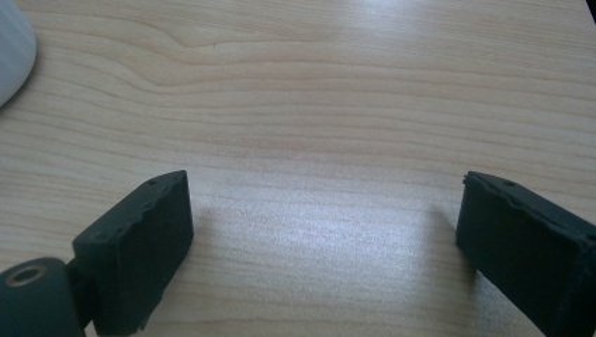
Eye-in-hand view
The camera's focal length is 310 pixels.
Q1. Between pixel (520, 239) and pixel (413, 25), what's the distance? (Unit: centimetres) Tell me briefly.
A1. Straight line: 12.2 cm.

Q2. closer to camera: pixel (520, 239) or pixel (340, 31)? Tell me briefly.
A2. That would be pixel (520, 239).

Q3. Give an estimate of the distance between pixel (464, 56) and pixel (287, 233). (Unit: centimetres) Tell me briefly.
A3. I get 11.7 cm.

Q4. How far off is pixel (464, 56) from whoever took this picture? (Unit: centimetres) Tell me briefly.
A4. I'd estimate 14.2 cm.

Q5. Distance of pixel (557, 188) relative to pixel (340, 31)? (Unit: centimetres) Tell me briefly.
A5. 11.2 cm

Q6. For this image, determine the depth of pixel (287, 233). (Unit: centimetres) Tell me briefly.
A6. Roughly 10.4 cm from the viewpoint.

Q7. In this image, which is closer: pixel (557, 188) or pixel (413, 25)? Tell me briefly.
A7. It's pixel (557, 188).

